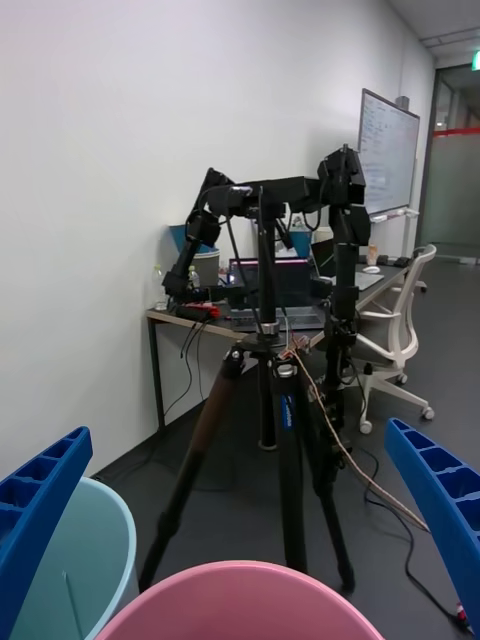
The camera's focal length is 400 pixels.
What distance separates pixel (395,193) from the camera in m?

3.74

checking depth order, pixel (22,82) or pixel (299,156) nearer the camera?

pixel (22,82)

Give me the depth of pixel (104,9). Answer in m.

1.39

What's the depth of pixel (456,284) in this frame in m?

4.69

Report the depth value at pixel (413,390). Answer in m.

2.42

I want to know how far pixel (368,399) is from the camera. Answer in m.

2.15

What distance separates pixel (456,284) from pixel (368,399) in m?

3.31

